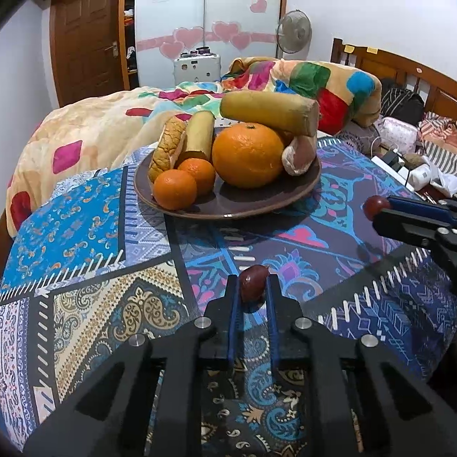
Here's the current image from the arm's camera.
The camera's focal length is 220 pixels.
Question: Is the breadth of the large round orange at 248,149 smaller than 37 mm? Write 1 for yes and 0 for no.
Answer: 0

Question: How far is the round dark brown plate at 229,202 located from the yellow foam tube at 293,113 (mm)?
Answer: about 92 mm

